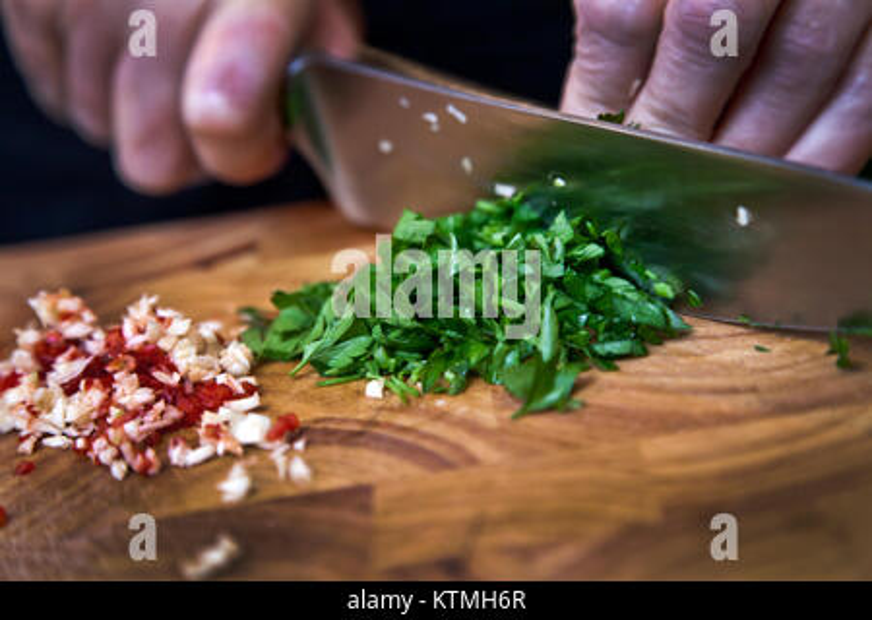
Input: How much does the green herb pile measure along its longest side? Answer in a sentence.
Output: I'd put the green herb pile at 0.120m.
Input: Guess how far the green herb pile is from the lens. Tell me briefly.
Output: Around 0.291m.
